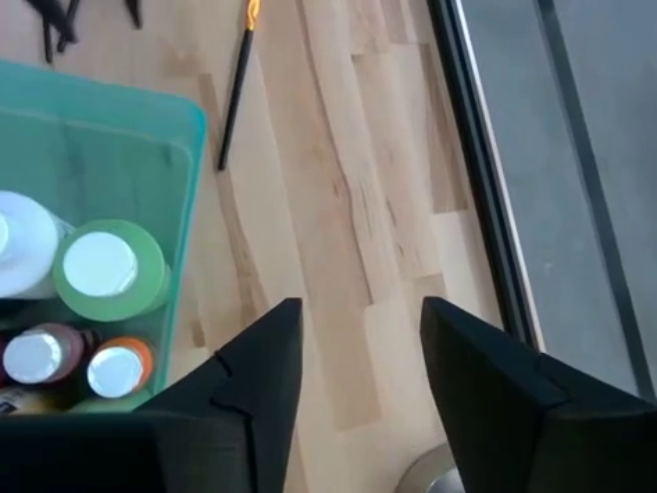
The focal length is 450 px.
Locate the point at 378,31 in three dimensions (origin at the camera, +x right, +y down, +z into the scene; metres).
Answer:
(0.049, -0.210, 0.438)

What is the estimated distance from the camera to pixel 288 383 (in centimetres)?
8.4

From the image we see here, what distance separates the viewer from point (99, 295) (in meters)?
0.204

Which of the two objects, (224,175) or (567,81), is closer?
(224,175)

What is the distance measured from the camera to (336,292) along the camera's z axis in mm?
391

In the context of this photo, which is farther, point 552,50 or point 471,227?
point 552,50

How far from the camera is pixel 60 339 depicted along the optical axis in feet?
0.799

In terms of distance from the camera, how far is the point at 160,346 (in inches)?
13.28

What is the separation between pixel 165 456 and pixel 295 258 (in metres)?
0.350

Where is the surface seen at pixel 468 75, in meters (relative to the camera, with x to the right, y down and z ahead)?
(0.140, -0.170, 0.448)

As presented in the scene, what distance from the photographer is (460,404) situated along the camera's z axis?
0.086 metres

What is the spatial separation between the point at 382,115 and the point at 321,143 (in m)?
0.069

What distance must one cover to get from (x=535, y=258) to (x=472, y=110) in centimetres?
118.3

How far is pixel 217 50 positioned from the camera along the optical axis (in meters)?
0.388

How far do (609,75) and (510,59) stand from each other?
46.0 cm

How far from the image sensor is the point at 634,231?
164.6 centimetres

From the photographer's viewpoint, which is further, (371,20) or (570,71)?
(570,71)
